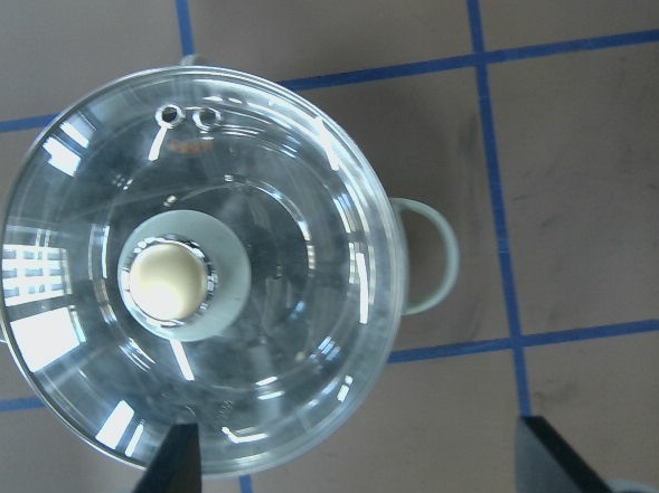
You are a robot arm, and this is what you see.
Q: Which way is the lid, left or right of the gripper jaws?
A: left
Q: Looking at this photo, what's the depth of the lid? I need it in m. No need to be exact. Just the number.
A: 0.28
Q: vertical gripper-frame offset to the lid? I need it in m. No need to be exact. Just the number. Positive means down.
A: -0.04
